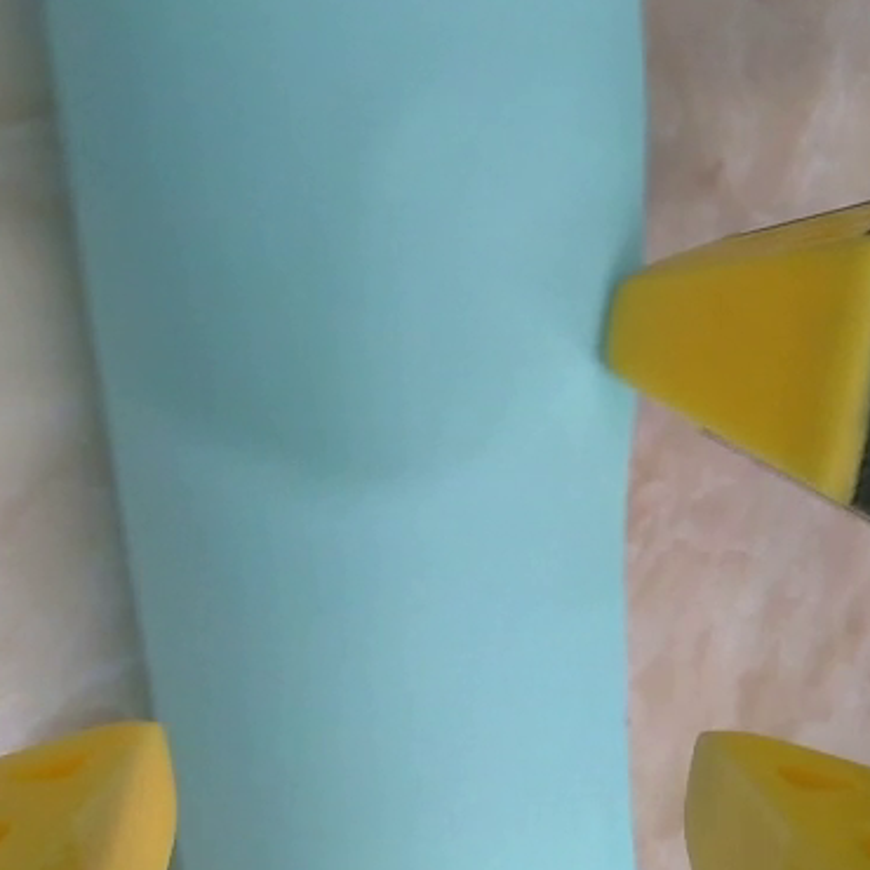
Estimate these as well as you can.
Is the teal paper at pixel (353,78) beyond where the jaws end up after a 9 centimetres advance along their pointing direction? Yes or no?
no
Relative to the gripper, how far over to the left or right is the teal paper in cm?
1 centimetre to the left
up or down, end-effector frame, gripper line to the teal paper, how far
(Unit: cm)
6 centimetres up
